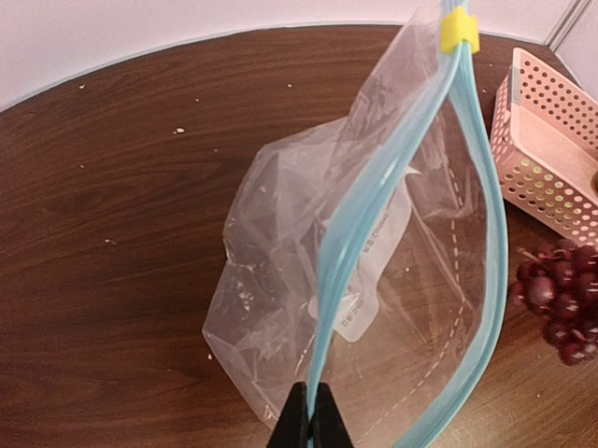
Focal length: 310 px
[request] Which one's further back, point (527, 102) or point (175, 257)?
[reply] point (527, 102)
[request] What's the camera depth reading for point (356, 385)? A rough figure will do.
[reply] about 24 centimetres
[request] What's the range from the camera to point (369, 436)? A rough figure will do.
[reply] about 22 centimetres
